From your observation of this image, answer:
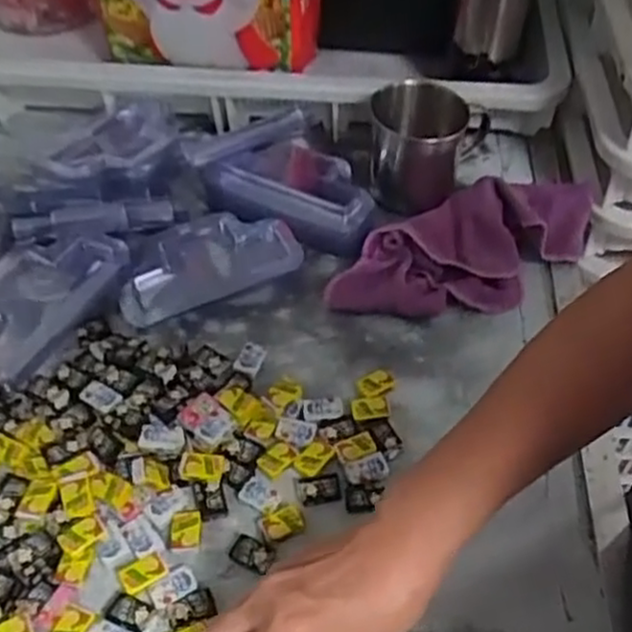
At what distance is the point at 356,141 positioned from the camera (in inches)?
29.21

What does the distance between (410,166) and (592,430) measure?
11.59 inches

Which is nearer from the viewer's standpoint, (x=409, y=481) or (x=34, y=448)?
(x=409, y=481)

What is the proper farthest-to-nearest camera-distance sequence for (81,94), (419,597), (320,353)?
(81,94) > (320,353) > (419,597)

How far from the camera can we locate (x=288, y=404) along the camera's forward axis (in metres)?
0.521

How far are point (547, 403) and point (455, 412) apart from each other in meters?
0.126

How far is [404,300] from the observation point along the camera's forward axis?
583mm

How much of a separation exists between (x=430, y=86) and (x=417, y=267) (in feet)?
0.532

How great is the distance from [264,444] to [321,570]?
0.147 meters

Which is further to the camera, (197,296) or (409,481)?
(197,296)

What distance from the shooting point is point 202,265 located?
62.1 centimetres

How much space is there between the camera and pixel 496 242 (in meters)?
0.609

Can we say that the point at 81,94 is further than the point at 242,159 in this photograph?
Yes

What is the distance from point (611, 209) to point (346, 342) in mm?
263

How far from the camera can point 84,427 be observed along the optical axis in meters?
0.512

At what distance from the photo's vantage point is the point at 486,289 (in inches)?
23.10

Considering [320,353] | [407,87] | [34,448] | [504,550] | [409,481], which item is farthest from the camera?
[407,87]

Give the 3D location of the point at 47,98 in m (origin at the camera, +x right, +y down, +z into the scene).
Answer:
(-0.247, -0.201, 0.746)

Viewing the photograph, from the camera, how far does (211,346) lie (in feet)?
1.856

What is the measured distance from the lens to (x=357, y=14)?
71.8 centimetres

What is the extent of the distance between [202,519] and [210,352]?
0.131 metres

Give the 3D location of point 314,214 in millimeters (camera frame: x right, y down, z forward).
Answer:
(-1, -81, 617)

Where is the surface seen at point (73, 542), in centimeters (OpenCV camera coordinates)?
(-14.4, 13.6, 45.6)
